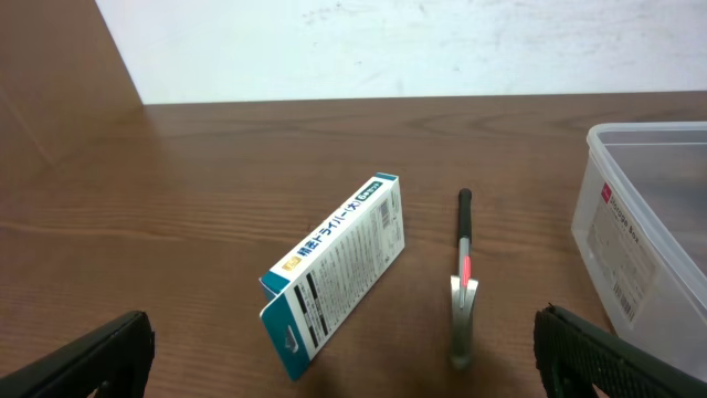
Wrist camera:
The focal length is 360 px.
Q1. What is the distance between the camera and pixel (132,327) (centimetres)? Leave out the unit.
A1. 8.1

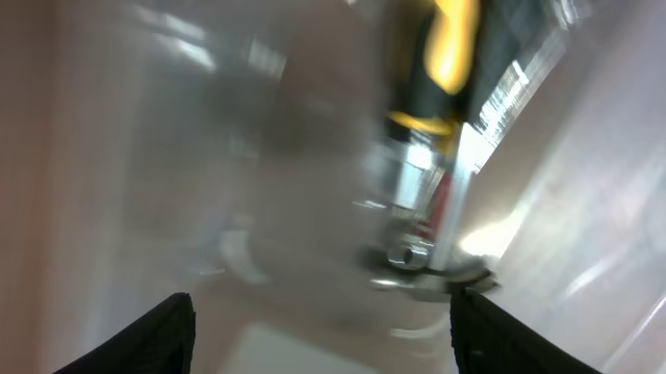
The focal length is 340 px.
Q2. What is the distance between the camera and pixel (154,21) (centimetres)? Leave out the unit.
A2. 19.9

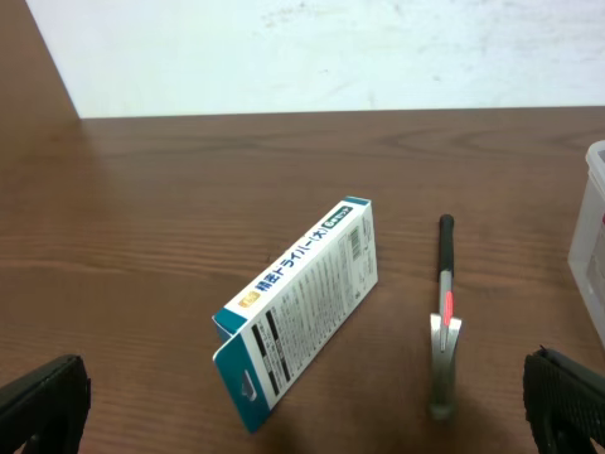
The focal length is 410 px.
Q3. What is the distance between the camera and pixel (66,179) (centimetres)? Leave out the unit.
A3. 53.8

